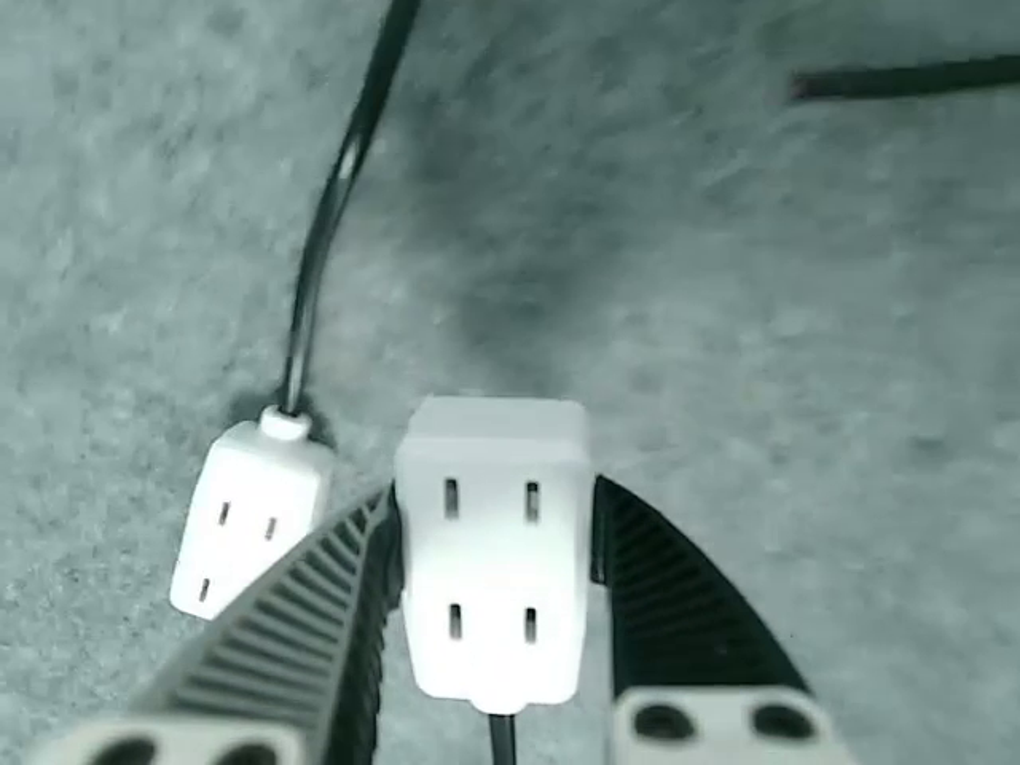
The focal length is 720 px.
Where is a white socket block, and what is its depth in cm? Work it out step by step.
Location: (507, 501)
Opposite edges: (405, 553), (588, 558)
Apparent span = √((588 − 405)² + (558 − 553)²) = 183 px
Real span ≈ 3.0 cm
Depth = focal length × real span / apparent span = 720 × 3.0 / 183 = 11.8 cm
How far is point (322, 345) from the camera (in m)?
0.179
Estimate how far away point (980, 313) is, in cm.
16.8
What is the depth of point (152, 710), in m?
0.077
